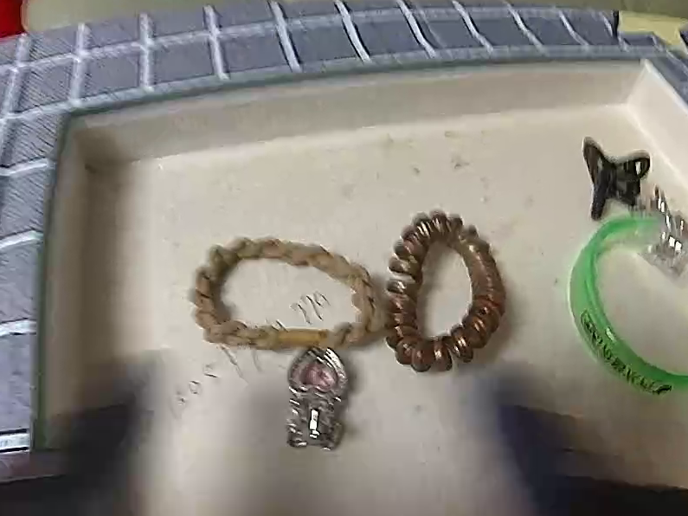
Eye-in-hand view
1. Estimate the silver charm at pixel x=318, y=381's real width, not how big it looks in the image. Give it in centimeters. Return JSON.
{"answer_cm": 1.7}
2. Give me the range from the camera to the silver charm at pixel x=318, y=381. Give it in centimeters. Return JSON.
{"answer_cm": 15.5}
